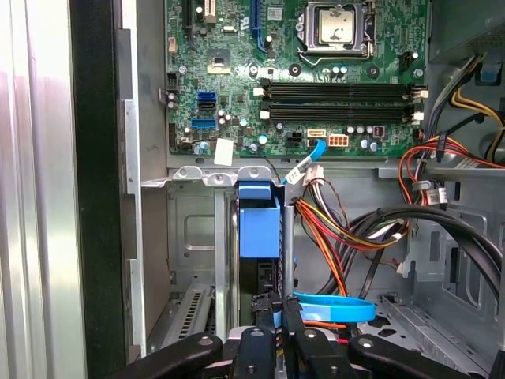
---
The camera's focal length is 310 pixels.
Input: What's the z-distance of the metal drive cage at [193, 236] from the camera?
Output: 31.9 cm
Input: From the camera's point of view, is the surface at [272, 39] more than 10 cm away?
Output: yes
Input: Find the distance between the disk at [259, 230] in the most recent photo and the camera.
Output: 16.4 cm
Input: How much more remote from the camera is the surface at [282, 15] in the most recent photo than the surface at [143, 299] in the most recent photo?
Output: 13.4 cm
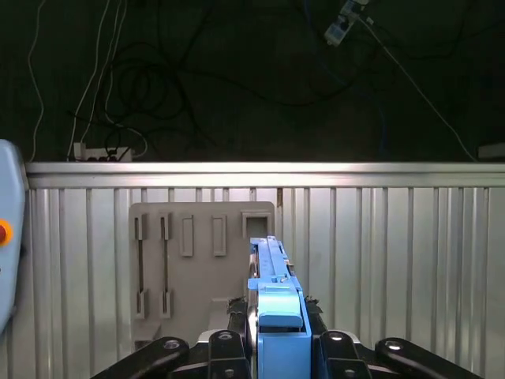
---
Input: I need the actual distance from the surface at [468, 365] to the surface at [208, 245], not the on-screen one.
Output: 44.5 cm
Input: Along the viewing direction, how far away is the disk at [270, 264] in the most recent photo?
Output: 18.8 cm
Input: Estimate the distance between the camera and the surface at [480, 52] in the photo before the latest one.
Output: 27.7 cm
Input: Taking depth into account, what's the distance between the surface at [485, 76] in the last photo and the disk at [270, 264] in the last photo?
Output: 158.3 cm
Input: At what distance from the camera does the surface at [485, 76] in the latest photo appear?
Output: 130.9 cm
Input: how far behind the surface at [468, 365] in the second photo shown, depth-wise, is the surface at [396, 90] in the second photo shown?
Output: 81.7 cm
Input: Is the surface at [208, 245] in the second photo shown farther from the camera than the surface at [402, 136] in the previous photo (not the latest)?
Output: yes
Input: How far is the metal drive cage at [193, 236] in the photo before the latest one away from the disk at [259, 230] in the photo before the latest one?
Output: 17.0 cm
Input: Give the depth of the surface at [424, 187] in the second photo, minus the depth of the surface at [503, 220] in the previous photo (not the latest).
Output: 26.2 cm
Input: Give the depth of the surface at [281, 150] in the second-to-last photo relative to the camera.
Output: 30.0 cm
